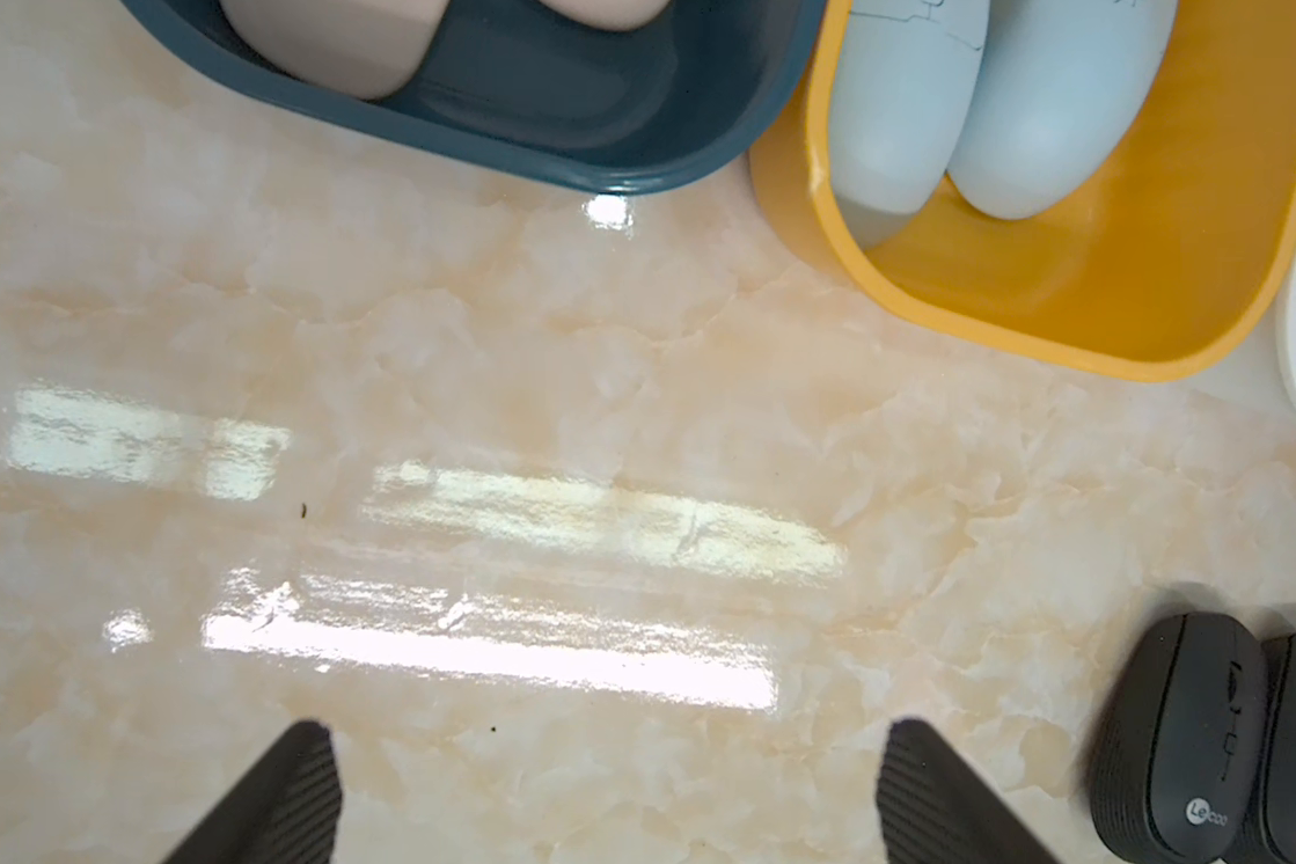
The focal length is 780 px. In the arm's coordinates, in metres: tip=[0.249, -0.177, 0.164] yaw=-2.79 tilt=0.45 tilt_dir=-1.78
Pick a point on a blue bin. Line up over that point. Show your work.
Blue bin: at (535, 96)
Where the gripper would land: (490, 454)
Gap right in the picture: about 0.014 m
Gap up in the picture: about 0.103 m
Picture right, in the arm's axes = (cos(yaw), sin(yaw)) = (cos(-2.79), sin(-2.79)) = (-0.939, -0.344)
Picture up, in the arm's axes = (-sin(yaw), cos(yaw)) = (0.344, -0.939)
Move = gap right * picture right + gap up * picture up = 0.014 * (-0.939, -0.344) + 0.103 * (0.344, -0.939) = (0.022, -0.102) m
Target = tip + move = (0.249, -0.177) + (0.022, -0.102) = (0.271, -0.279) m
Distance to move = sqrt(0.022^2 + (-0.102)^2) = 0.104 m
Lined up before the move (within 0.02 m)? 0.104 >= 0.02, so no
